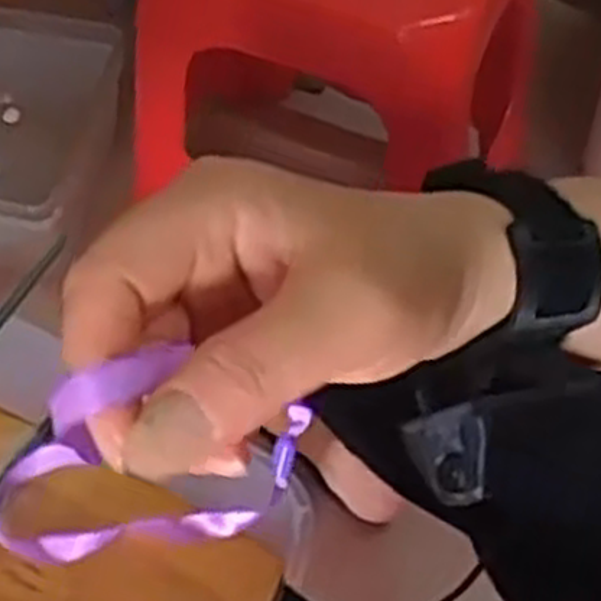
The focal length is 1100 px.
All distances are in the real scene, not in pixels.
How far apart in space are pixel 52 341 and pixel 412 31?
0.427 metres

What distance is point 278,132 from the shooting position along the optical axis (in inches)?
59.61

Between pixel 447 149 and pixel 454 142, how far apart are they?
0.059 feet

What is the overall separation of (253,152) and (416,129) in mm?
481

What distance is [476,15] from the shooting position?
0.947 meters

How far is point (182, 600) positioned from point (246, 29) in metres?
0.688

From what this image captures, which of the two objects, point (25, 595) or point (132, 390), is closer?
point (132, 390)

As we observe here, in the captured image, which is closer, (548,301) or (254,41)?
(548,301)

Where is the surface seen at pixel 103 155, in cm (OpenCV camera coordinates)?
(-27.1, -20.0, 149.9)

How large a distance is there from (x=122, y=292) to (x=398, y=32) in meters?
0.749

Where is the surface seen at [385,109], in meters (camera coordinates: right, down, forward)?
(0.083, -0.188, 1.079)

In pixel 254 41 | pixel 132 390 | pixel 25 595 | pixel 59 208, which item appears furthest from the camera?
pixel 59 208

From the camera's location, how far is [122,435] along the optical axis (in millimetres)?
249

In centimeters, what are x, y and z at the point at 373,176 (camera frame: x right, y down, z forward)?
(9.9, -16.8, 149.4)

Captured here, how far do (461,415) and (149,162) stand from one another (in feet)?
3.011

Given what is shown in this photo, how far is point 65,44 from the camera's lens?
1429mm

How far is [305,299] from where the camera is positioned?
261 mm

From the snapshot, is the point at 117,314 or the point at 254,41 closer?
the point at 117,314

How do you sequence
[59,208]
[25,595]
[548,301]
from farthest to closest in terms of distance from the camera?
[59,208], [25,595], [548,301]

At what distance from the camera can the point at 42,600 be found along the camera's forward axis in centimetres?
41.9

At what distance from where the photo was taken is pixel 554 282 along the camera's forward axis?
32.4cm

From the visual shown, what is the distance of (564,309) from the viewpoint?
1.067ft

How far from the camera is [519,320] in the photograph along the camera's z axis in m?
0.325
